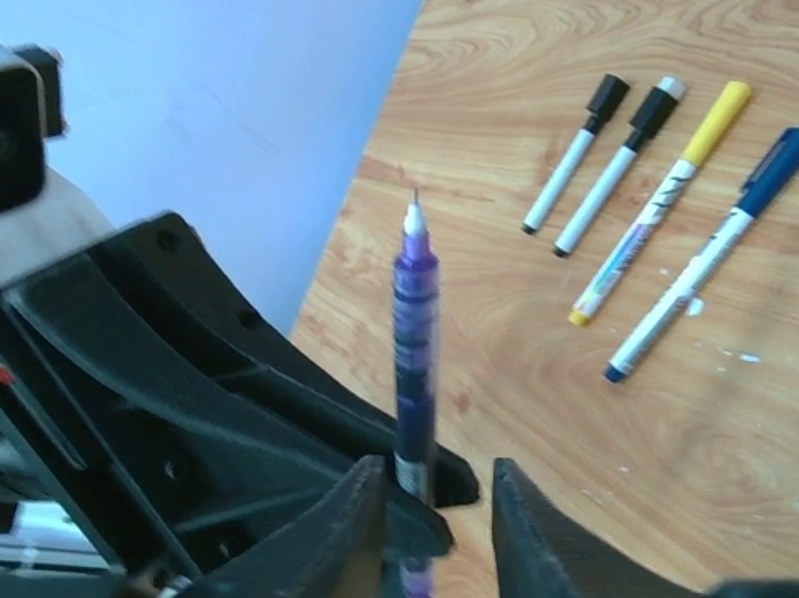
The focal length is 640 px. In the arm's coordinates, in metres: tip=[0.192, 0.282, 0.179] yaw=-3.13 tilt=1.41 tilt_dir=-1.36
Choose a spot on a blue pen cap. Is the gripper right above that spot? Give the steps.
Blue pen cap: at (798, 142)
Spot straight below the gripper: (434, 476)
Gap right in the image ≈ 0.059 m
Gap up in the image ≈ 0.166 m
Image right, in the arm's axes = (cos(yaw), sin(yaw)) = (cos(-3.13), sin(-3.13)) = (-1.000, -0.012)
Image up, in the arm's axes = (-sin(yaw), cos(yaw)) = (0.012, -1.000)
Move = gap right × image right + gap up × image up = 0.059 × (-1.000, -0.012) + 0.166 × (0.012, -1.000) = (-0.057, -0.167) m
New position = tip + move = (0.192, 0.282) + (-0.057, -0.167) = (0.135, 0.115) m
Length of the move = √((-0.057)² + (-0.167)²) = 0.176 m
Lined up (within 0.02 m)? 0.176 ≥ 0.02, so no
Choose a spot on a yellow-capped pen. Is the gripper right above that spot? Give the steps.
Yellow-capped pen: at (736, 93)
Spot straight below the gripper: (434, 476)
Gap right in the image ≈ 0.041 m
Gap up in the image ≈ 0.213 m
Image right, in the arm's axes = (cos(yaw), sin(yaw)) = (cos(-3.13), sin(-3.13)) = (-1.000, -0.012)
Image up, in the arm's axes = (-sin(yaw), cos(yaw)) = (0.012, -1.000)
Move = gap right × image right + gap up × image up = 0.041 × (-1.000, -0.012) + 0.213 × (0.012, -1.000) = (-0.038, -0.213) m
New position = tip + move = (0.192, 0.282) + (-0.038, -0.213) = (0.154, 0.069) m
Length of the move = √((-0.038)² + (-0.213)²) = 0.216 m
Lined up (within 0.02 m)? 0.216 ≥ 0.02, so no
